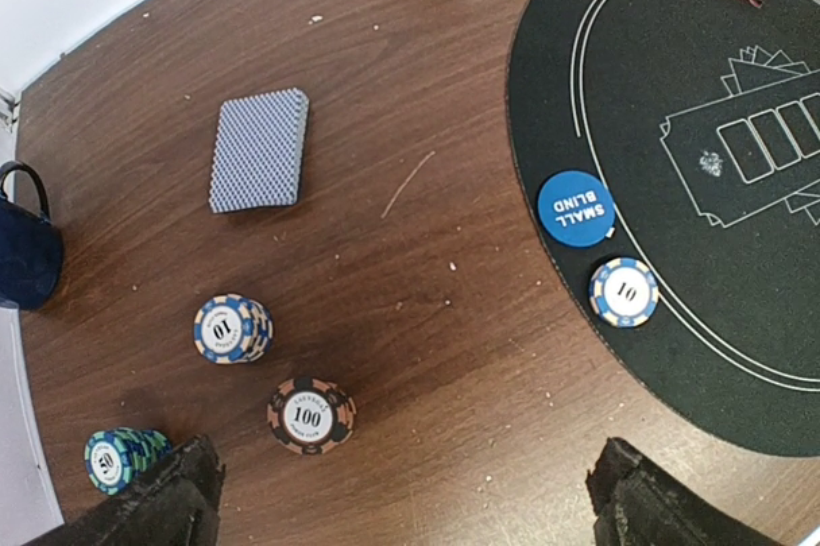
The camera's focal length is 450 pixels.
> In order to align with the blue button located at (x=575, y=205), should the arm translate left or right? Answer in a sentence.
The blue button located at (x=575, y=205) lies to the gripper's right.
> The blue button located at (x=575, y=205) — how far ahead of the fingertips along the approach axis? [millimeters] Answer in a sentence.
The approach depth from the fingertips to the blue button located at (x=575, y=205) is about 184 millimeters.
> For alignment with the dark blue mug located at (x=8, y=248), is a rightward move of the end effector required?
no
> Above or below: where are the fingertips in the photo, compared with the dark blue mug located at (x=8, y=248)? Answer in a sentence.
The fingertips appear below the dark blue mug located at (x=8, y=248) in the photo.
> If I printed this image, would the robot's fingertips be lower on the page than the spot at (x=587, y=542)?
No.
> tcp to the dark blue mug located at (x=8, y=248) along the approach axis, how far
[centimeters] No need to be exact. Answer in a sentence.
The approach depth from the fingertips to the dark blue mug located at (x=8, y=248) is about 16 centimeters.
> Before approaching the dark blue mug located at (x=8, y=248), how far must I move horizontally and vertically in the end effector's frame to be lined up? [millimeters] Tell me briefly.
The gripper should go 296 millimeters left and 27 millimeters down.
